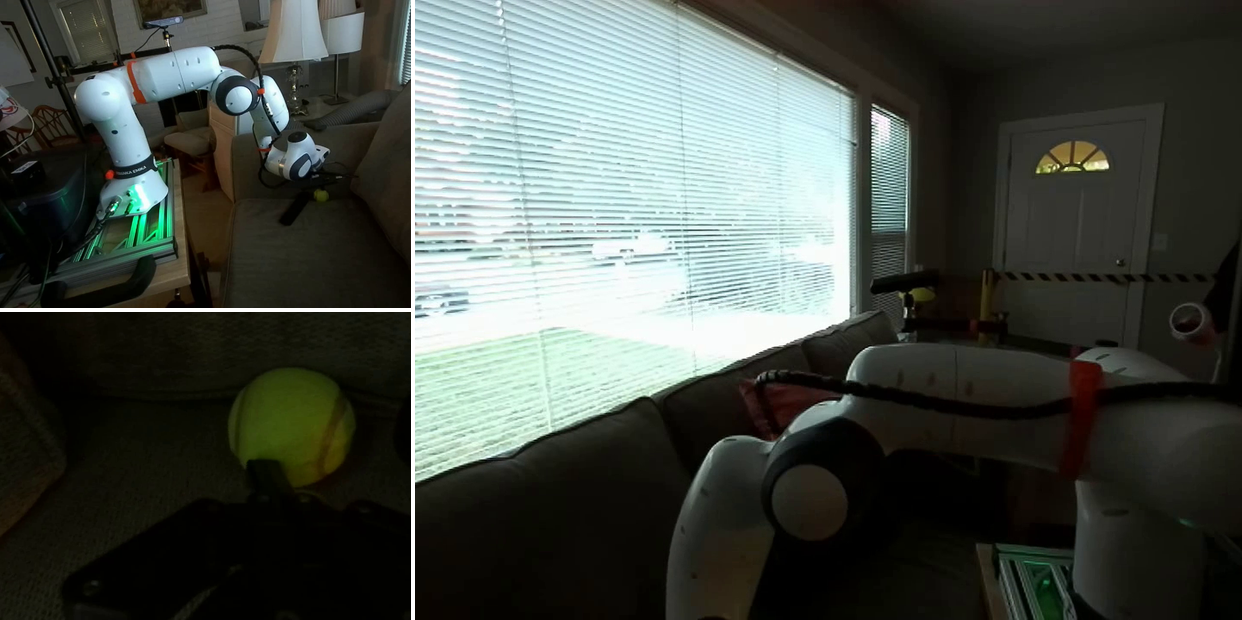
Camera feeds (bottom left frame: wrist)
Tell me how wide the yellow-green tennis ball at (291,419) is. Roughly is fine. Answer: 58 mm
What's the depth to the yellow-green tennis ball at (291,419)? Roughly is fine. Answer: 159 mm
